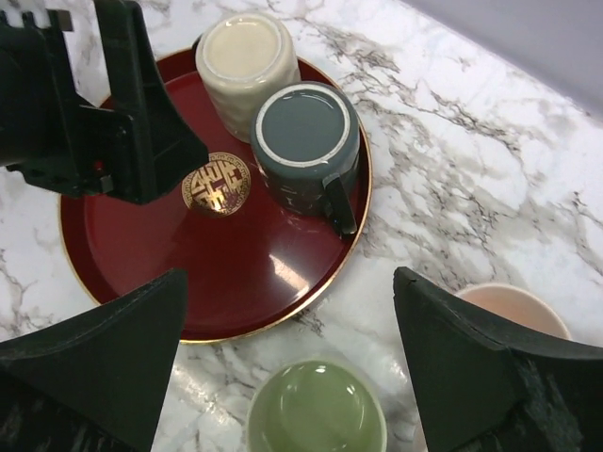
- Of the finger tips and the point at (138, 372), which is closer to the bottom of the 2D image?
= The point at (138, 372).
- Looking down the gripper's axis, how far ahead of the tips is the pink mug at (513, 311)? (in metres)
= 0.031
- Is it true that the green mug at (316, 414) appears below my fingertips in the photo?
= Yes.
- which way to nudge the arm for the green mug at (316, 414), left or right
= right
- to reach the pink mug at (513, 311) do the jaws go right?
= Yes.
